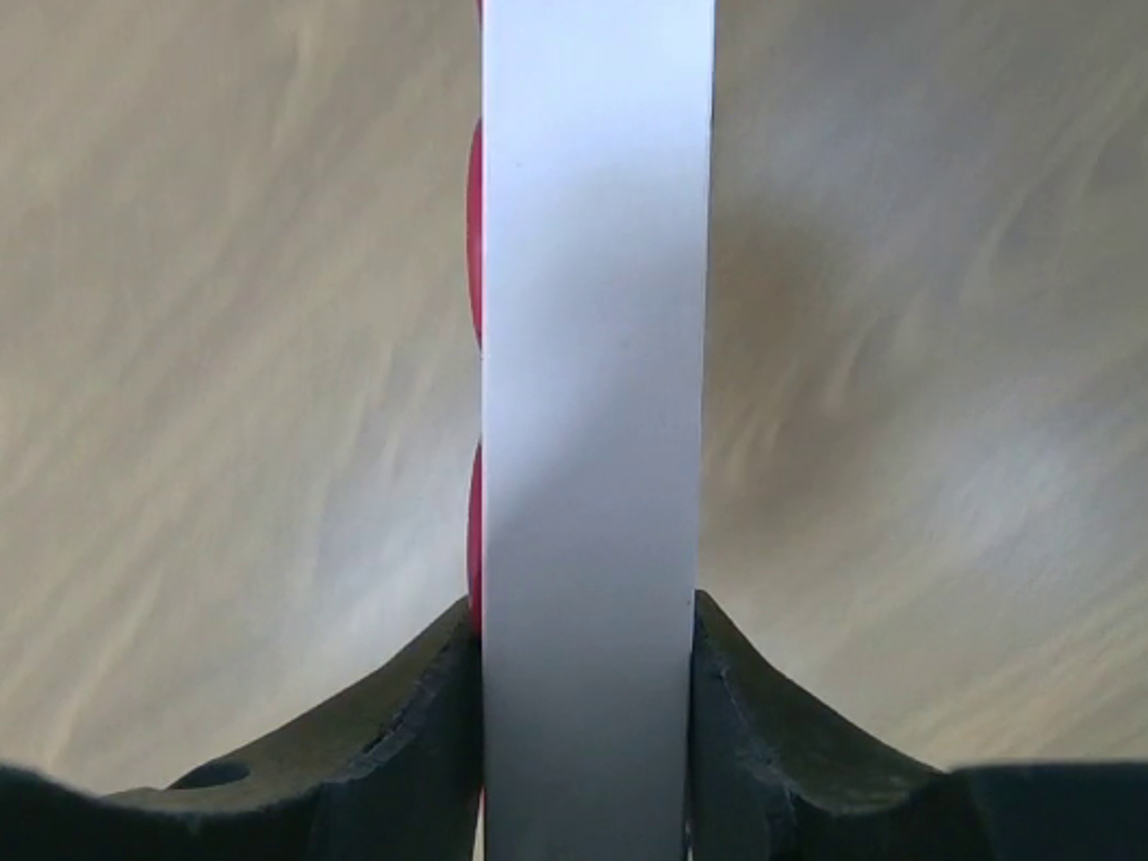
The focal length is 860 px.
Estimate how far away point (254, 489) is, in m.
0.26
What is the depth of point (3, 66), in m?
0.24
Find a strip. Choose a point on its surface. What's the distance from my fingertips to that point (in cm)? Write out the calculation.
Where the fingertips would meet: pixel (586, 614), depth: about 14.9 cm
Strip: pixel (595, 61), depth: about 8.1 cm
Forward = object depth - fingertip depth = 8.1 - 14.9 = -6.8 cm
Right of the fingertips: about 0.3 cm
Down from the fingertips: about -6.1 cm
Straight-line distance = sqrt(forward^2 + right^2 + down^2) = sqrt((-6.8)^2 + 0.3^2 + (-6.1)^2) = 9.1 cm
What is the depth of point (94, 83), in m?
0.24
